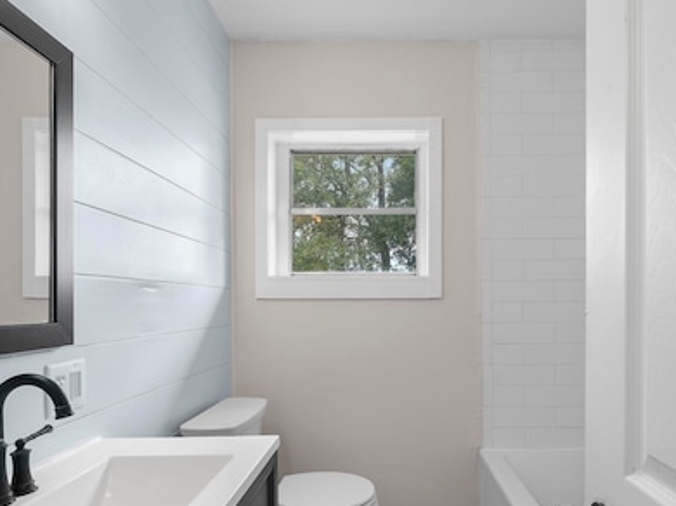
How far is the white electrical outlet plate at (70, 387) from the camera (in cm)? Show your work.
Endpoints: (54, 363), (54, 417)
Real size: about 12.9 cm
Size in the image = 417 - 363 = 54 px
Focal length: about 490 px
Distance from the camera = focal length * real size / size in the image = 490 * 12.9 / 54 = 117.1 cm
